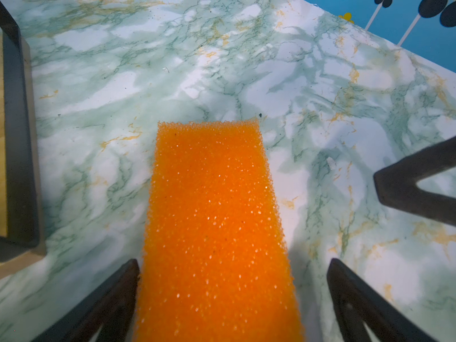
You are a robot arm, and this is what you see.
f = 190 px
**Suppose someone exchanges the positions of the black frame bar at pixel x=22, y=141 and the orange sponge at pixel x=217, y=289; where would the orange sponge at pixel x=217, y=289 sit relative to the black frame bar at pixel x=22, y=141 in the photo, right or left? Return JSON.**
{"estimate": "left"}

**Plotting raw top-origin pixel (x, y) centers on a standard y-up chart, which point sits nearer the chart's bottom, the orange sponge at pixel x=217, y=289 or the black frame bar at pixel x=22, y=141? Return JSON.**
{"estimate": "the black frame bar"}

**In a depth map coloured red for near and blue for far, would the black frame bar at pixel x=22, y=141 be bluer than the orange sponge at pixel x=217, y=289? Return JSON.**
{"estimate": "yes"}

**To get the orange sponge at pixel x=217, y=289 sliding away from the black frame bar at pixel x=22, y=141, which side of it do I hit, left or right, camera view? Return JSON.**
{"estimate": "left"}

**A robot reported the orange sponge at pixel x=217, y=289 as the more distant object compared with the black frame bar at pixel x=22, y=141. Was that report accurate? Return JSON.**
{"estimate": "no"}

